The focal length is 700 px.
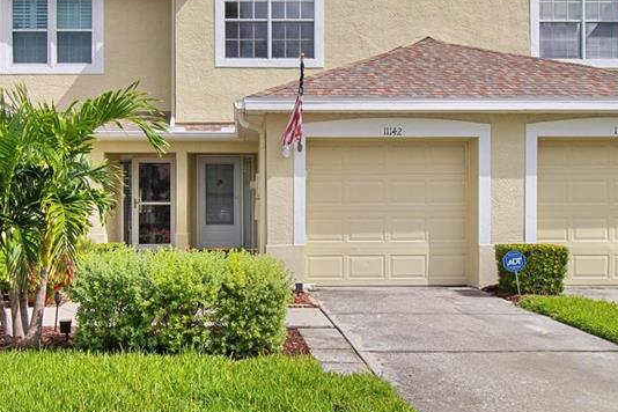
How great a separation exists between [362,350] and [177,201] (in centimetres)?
777

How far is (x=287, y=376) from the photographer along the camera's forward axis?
6.23m

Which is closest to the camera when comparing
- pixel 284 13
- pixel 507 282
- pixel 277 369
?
pixel 277 369

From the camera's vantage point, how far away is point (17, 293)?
23.6 ft

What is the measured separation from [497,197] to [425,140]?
5.15ft

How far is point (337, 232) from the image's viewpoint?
41.0ft

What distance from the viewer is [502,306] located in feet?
35.7

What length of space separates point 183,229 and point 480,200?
604 centimetres

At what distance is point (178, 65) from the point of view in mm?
14463

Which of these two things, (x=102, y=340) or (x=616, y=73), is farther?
(x=616, y=73)

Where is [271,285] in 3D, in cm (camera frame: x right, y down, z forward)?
(-39, 80, 708)

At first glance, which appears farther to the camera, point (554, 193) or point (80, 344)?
point (554, 193)

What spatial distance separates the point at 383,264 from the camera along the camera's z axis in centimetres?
1263

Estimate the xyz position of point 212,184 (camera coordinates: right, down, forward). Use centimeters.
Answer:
(-225, -50, 1593)

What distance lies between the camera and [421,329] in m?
9.00

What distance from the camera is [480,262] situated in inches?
491

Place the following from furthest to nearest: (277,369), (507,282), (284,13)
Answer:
(284,13)
(507,282)
(277,369)

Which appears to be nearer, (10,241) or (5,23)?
(10,241)

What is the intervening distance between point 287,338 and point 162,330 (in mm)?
1772

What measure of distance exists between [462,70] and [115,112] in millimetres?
7910

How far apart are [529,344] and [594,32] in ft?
31.8

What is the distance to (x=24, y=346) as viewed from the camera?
23.3 feet

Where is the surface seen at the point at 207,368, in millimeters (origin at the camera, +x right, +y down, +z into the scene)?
(-918, 1453, 6254)
